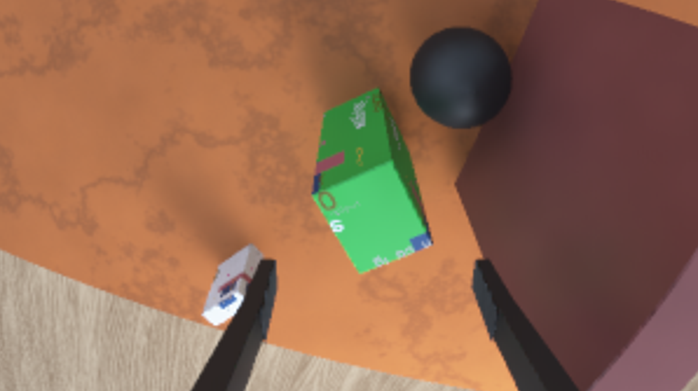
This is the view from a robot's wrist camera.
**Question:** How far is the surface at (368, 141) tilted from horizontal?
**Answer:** Approx. 90°.

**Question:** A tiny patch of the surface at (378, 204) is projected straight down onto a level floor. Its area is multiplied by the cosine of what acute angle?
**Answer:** Approx. 0°.

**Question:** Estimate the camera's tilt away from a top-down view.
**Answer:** Approx. 29°.

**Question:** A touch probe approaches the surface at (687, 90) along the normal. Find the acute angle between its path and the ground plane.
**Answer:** Approx. 0°.

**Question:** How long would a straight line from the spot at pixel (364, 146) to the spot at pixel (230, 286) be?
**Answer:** Approx. 0.15m.

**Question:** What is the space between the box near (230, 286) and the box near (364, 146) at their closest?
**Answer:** Approx. 0.09m.

